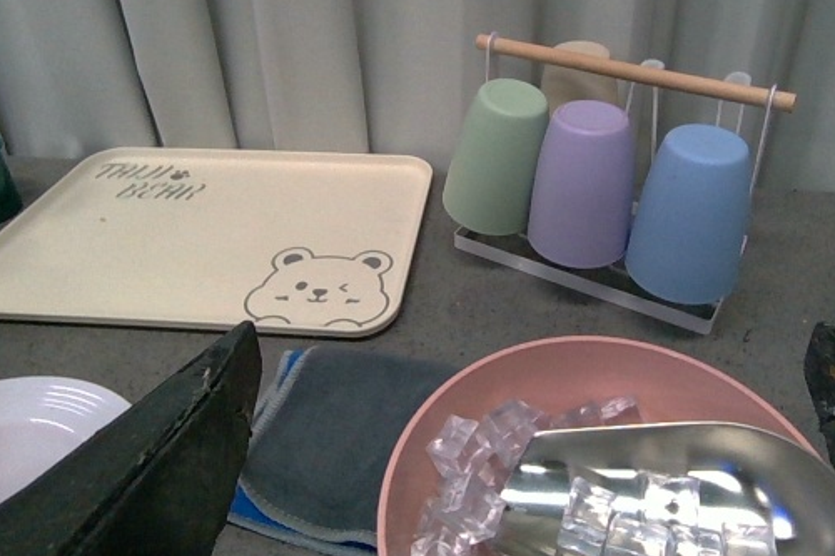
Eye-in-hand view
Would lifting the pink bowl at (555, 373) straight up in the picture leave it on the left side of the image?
no
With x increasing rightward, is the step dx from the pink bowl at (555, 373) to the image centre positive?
no
